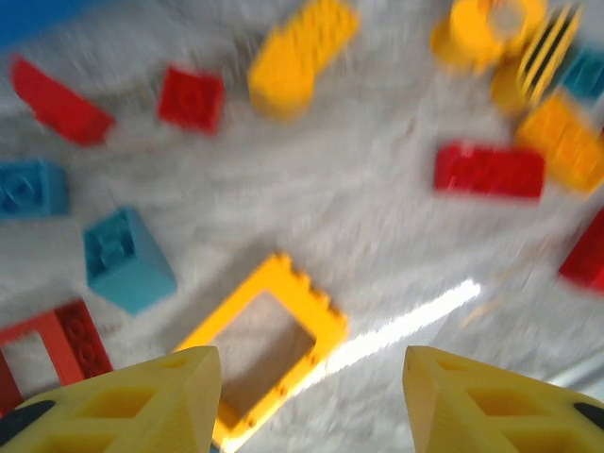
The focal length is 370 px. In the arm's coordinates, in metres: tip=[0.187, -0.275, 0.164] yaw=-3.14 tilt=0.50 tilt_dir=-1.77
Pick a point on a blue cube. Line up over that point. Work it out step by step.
Blue cube: at (126, 260)
Spot straight below the gripper: (288, 298)
Error right in the image ~ -0.090 m
Error up in the image ~ 0.022 m
Image right, in the arm's axes = (cos(yaw), sin(yaw)) = (cos(-3.14), sin(-3.14)) = (-1.000, -0.002)
Image up, in the arm's axes = (-sin(yaw), cos(yaw)) = (0.002, -1.000)
Move = error right * image right + error up * image up = -0.090 * (-1.000, -0.002) + 0.022 * (0.002, -1.000) = (0.090, -0.022) m
Goal = tip + move = (0.187, -0.275) + (0.090, -0.022) = (0.277, -0.297) m
Distance to move = sqrt(0.090**2 + (-0.022)**2) = 0.093 m
Already lined up (within 0.02 m)? 0.093 >= 0.02, so no
